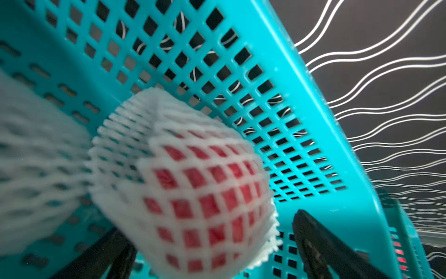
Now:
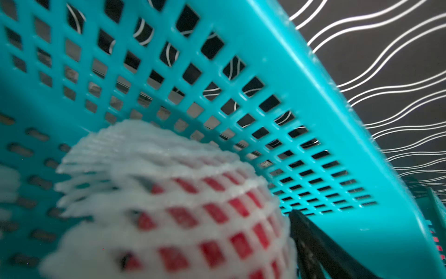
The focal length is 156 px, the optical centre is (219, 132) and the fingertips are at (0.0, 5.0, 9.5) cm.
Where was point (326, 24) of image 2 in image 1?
[320, 53]
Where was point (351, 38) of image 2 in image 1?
[337, 67]
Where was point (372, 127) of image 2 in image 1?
[352, 141]
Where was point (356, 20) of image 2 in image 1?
[342, 54]
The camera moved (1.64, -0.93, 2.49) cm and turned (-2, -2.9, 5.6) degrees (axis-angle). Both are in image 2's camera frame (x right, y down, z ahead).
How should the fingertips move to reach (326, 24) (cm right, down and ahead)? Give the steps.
Match in image 1: (320, 53)
Lens distortion: small
Without the rotation = (320, 53) rotated by (2, 2.9, -5.6) degrees = (325, 33)
Parallax in y = 33 - 24 = 9 px, too small to triangulate
Estimated depth: about 10.6 cm
Right of the camera: about 7.3 cm
Down from the camera: about -6.9 cm
Offset = (right, down, depth) - fingertips = (7.3, -6.9, 10.6) - (0.0, 5.0, 9.5) = (7.3, -11.9, 1.1) cm
Between the fingers? no
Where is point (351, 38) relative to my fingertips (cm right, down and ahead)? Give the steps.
Match in image 1: (337, 67)
Lens distortion: small
Without the rotation = (337, 67) rotated by (2, 2.9, -5.6) degrees = (344, 45)
Parallax in x = 344 - 351 = -7 px, too small to triangulate
Estimated depth: about 11.2 cm
Right of the camera: about 9.5 cm
Down from the camera: about -6.3 cm
Offset = (right, down, depth) - fingertips = (9.5, -6.3, 11.2) - (0.0, 5.0, 9.5) = (9.5, -11.3, 1.7) cm
Between the fingers? no
